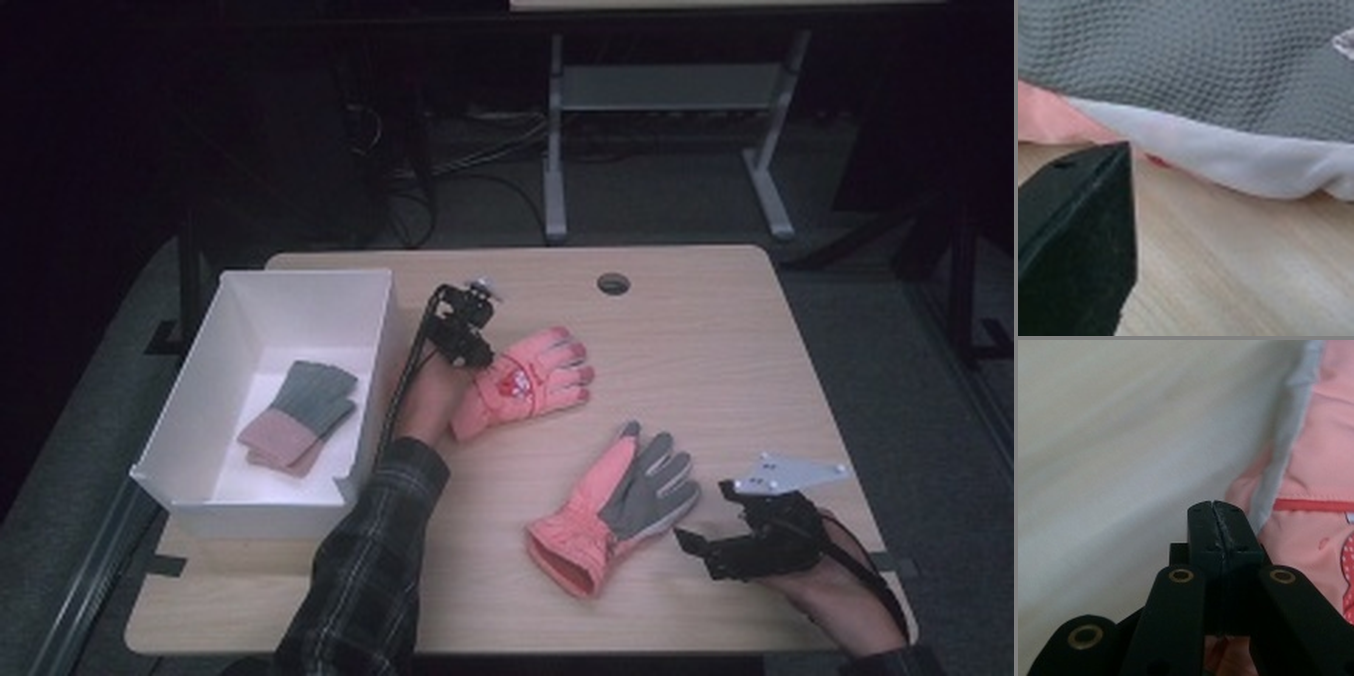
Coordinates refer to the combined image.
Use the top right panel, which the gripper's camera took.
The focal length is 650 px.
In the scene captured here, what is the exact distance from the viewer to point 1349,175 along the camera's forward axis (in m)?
0.129

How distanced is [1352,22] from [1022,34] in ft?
0.225

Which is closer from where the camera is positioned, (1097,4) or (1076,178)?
(1076,178)

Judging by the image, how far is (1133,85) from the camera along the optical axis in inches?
5.29

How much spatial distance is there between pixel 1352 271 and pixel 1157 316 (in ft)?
0.139

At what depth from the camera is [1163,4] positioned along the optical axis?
0.136 m

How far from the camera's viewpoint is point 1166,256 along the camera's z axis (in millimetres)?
150

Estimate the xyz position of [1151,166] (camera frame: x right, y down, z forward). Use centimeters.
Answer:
(-0.7, -0.1, 16.1)

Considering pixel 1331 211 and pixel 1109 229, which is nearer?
pixel 1109 229

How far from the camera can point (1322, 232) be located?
0.143 m

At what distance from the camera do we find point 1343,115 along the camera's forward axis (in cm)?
12.6

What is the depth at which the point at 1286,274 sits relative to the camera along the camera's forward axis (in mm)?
141

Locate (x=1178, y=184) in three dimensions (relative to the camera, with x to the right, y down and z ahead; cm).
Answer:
(-0.1, 0.4, 15.7)

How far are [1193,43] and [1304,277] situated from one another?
0.055m

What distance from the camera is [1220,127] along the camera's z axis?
13.3cm

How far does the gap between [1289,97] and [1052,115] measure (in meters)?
0.055
